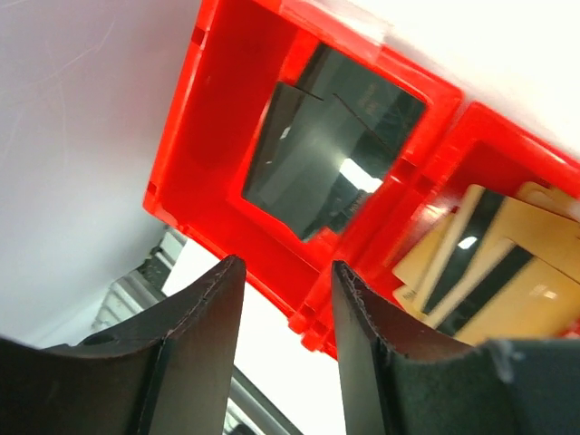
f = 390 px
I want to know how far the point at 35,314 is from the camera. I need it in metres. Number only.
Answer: 0.325
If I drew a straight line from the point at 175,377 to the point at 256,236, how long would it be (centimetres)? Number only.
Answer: 21.2
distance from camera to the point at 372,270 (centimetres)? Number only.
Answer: 17.4
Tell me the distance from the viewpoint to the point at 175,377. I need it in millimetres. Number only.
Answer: 72
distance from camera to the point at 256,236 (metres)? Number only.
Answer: 0.283
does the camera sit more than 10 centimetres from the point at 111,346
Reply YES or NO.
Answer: NO.
